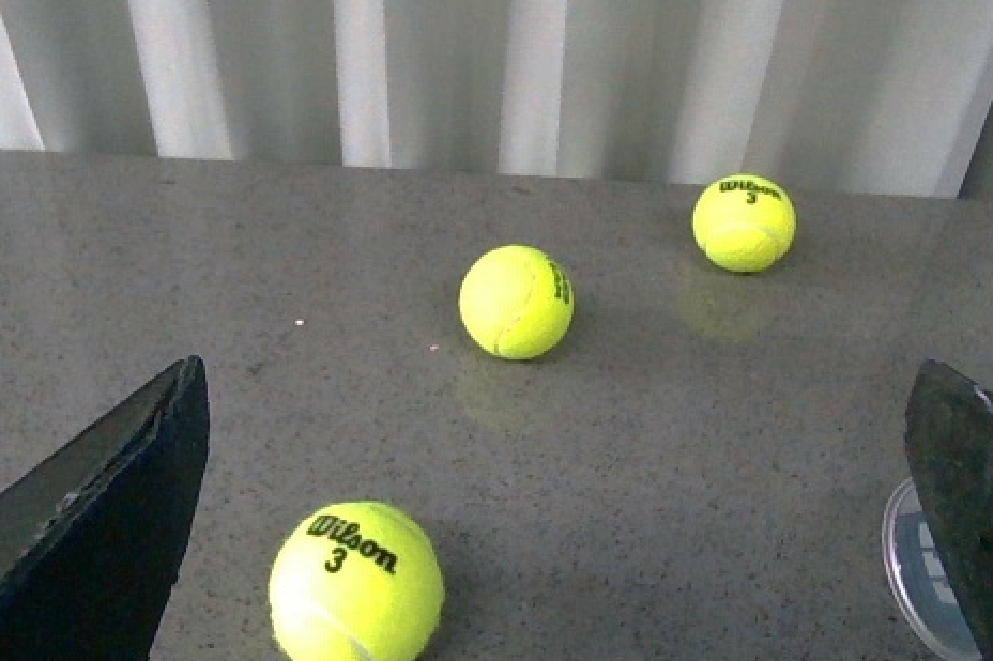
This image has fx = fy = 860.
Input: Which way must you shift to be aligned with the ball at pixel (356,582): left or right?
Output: left
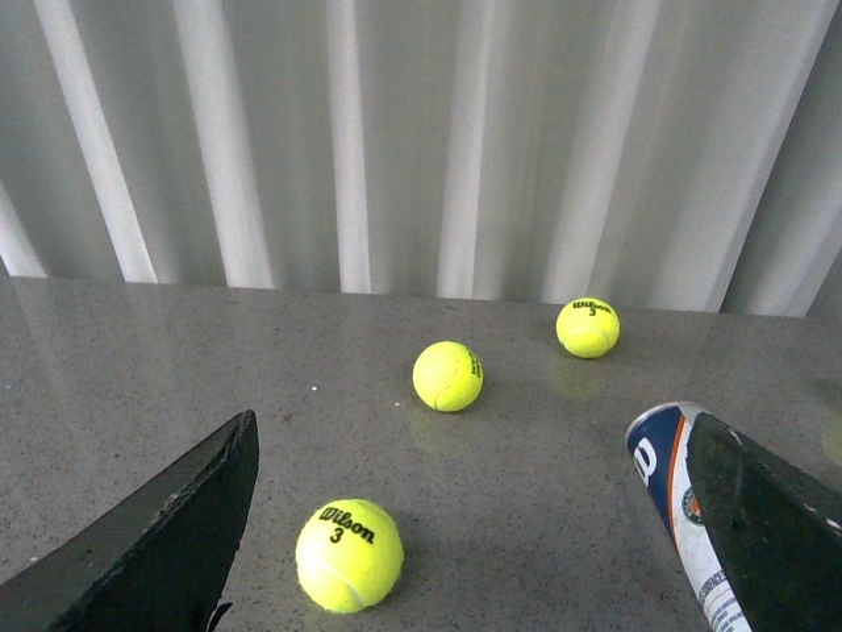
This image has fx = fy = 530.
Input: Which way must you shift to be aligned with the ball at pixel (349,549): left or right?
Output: left
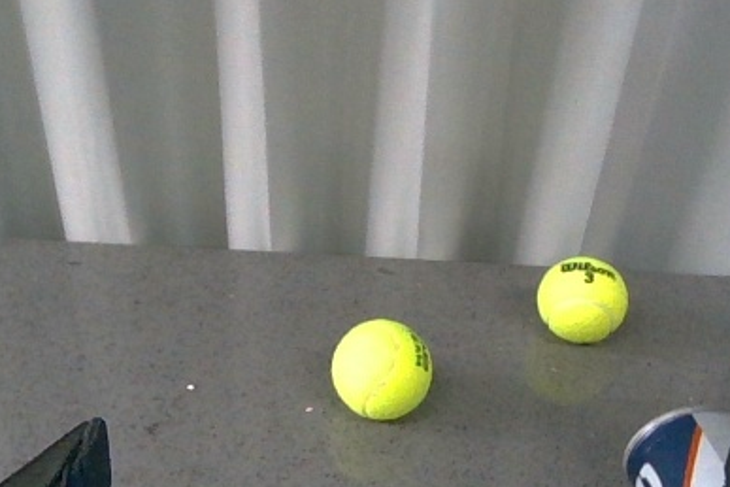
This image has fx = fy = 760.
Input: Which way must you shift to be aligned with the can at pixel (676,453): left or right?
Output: right
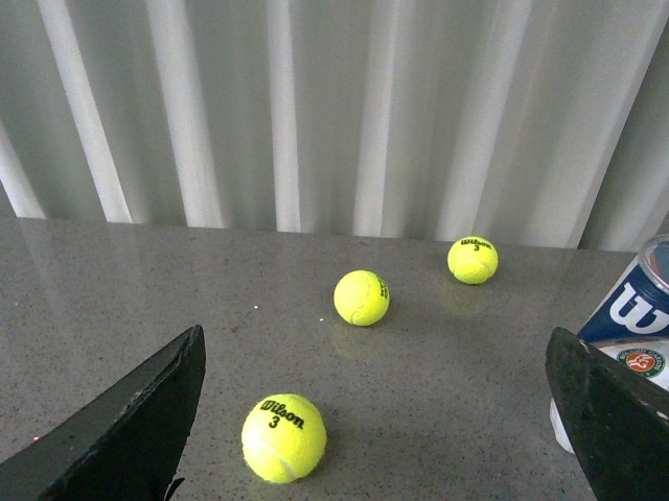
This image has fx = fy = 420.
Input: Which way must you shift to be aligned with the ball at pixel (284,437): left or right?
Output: left
